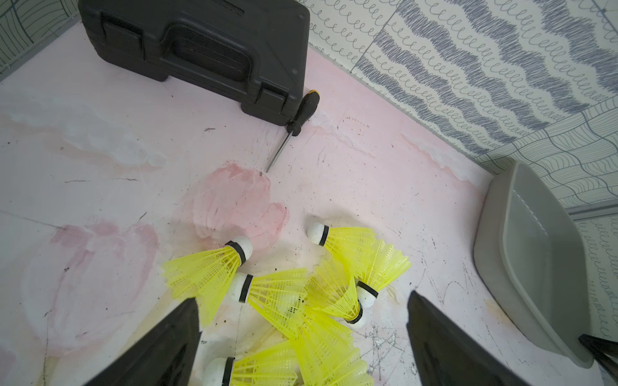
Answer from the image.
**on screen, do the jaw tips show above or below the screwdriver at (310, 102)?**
below

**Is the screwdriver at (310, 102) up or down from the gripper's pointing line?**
up

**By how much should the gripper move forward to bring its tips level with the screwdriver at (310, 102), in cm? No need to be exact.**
29

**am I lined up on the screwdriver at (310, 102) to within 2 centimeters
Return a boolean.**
false

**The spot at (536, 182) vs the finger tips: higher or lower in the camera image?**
higher

